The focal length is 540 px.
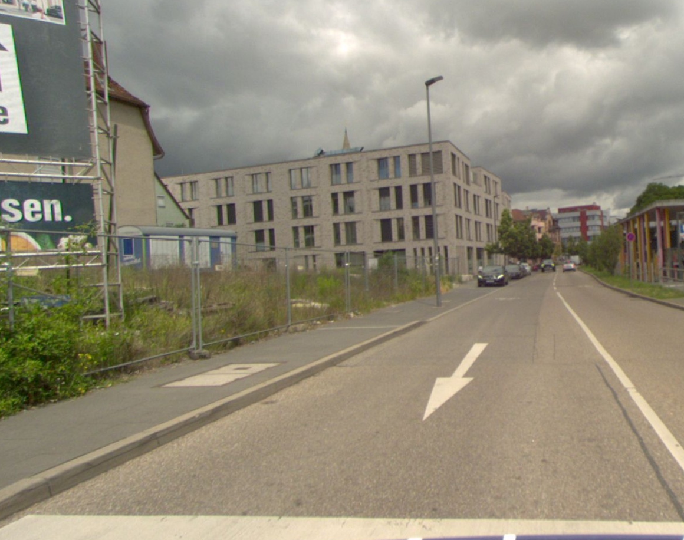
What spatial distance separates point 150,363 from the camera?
31.7 ft

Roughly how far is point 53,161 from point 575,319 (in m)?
11.7

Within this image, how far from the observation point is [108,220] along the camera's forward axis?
36.3 feet

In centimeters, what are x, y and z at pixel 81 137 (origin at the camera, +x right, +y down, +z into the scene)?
(-371, -202, 980)

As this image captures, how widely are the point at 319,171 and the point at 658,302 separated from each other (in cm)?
5063

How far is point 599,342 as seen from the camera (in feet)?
32.5

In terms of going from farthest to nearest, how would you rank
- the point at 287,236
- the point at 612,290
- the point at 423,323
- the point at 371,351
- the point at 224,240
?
the point at 287,236
the point at 224,240
the point at 612,290
the point at 423,323
the point at 371,351

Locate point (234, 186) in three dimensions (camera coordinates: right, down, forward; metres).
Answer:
(-11.66, -9.94, 71.26)

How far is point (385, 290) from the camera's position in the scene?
22.6 metres

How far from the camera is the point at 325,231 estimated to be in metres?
64.1

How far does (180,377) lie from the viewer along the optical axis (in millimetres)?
9077

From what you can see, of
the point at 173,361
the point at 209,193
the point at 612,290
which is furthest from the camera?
the point at 209,193

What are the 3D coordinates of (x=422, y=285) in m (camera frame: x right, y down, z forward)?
(3.84, 0.75, 25.36)

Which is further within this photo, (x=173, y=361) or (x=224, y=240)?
(x=224, y=240)

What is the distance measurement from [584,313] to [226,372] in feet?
37.1

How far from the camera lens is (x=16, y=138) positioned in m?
9.41

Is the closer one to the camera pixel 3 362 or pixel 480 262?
pixel 3 362

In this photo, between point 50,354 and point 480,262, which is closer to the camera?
point 50,354

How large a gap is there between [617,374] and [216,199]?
68.8 meters

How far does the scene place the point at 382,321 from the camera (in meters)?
15.9

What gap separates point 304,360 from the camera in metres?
9.77

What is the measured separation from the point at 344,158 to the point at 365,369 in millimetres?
55143

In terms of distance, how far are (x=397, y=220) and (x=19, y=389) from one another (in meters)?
53.3
